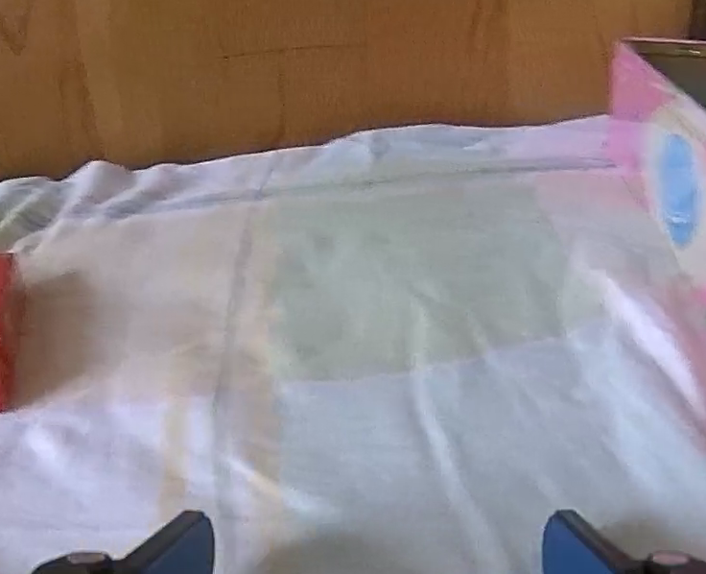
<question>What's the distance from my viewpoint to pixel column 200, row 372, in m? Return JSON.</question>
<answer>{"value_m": 0.236}</answer>
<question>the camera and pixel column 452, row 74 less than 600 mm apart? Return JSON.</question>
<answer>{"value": true}</answer>
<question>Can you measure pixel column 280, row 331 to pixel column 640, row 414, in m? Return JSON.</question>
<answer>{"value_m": 0.128}</answer>
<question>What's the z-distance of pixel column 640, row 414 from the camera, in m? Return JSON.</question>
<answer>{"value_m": 0.194}</answer>
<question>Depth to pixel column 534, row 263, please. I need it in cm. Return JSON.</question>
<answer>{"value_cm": 28.6}</answer>
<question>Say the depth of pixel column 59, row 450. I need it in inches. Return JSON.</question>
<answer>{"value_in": 8.1}</answer>
